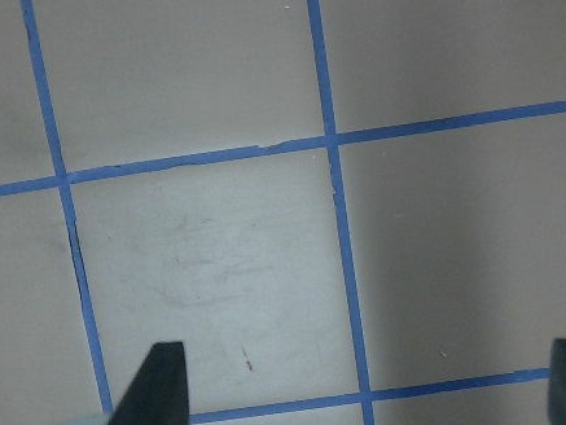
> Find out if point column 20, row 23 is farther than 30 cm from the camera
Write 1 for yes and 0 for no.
1
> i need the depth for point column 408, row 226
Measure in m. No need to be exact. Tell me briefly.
Looking through the camera, point column 408, row 226 is about 0.52 m away.
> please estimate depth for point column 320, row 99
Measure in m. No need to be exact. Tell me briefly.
The range from the camera to point column 320, row 99 is 0.51 m.
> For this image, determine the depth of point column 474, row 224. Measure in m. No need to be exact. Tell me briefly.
From where the picture was taken, point column 474, row 224 is about 0.52 m away.
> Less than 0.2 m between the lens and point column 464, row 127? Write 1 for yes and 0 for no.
0
